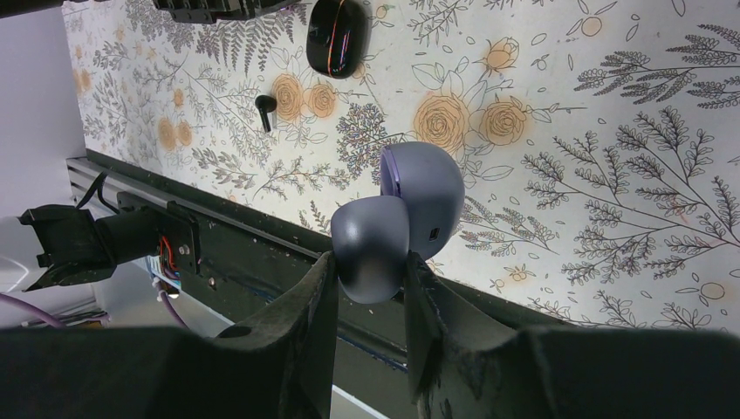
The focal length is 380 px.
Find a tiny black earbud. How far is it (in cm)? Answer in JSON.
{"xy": [265, 102], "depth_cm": 32.7}
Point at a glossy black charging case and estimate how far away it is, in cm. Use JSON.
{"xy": [338, 24], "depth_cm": 25.3}
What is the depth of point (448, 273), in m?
0.28
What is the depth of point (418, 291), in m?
0.10
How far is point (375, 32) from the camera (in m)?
0.26
